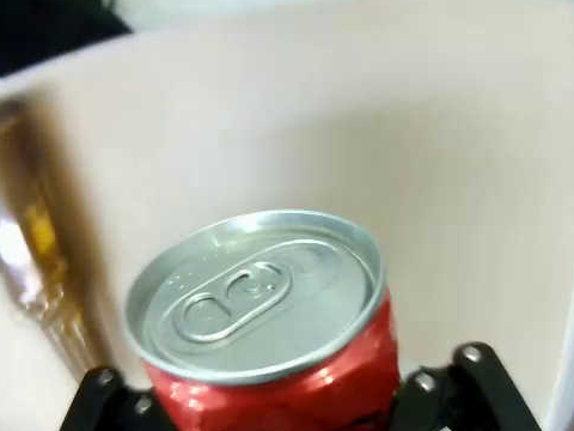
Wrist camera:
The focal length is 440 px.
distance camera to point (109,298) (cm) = 26.0
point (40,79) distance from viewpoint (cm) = 22.9
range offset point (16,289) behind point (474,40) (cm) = 3.5
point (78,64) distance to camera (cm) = 22.3
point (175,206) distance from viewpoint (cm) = 23.8
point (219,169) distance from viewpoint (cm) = 22.8
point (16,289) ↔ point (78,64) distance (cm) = 13.9
